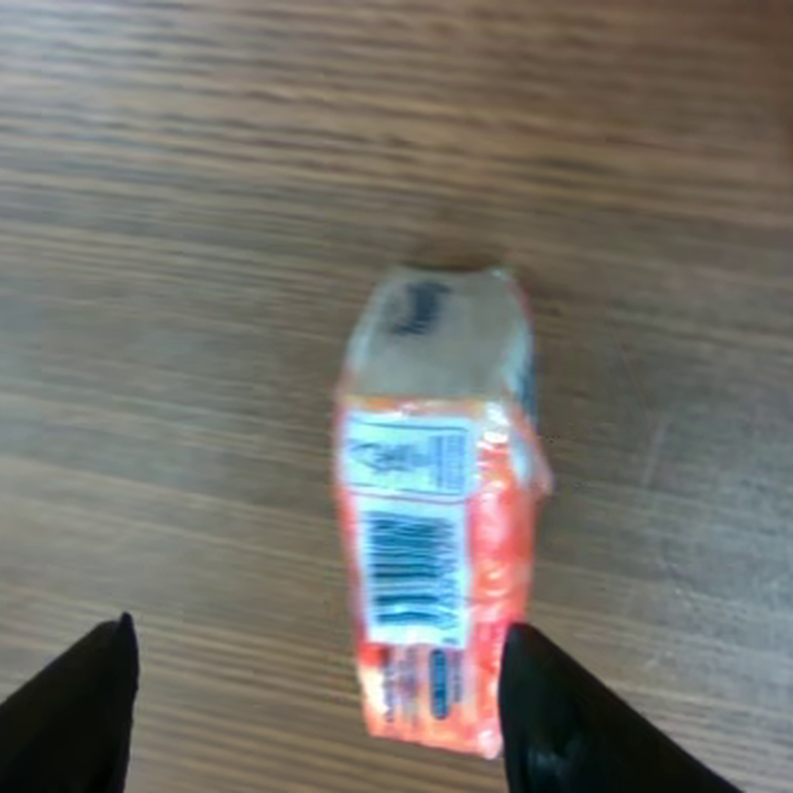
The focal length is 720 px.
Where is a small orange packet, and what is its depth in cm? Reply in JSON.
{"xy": [439, 461], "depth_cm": 9.9}
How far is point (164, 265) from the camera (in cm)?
15.3
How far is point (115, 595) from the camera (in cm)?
20.6
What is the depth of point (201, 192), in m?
0.143
